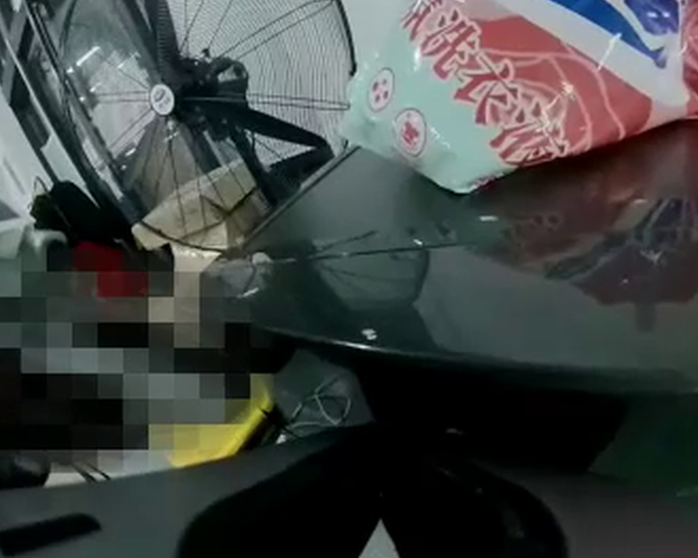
Range to the point at 111,238?
[A] 64.7 in
[B] 96.3 in
[C] 43.5 in
Answer: B
Which is further into the scene, the point at 467,236 or the point at 665,410?
[A] the point at 467,236
[B] the point at 665,410
Answer: A
Please tell me the depth of the point at 253,211 as seen from the camera.
[A] 46.6 in
[B] 68.7 in
Answer: A
I need to know: is the point at 185,56 over 50 in from the camera?
[A] Yes
[B] No
Answer: B
Find the distance between the point at 654,372 and the camera.
[A] 1.7 in
[B] 0.9 in
Answer: A
Give me the depth of the point at 253,200.
[A] 9.6 in
[B] 46.4 in
[C] 16.2 in
[D] 27.4 in
Answer: B
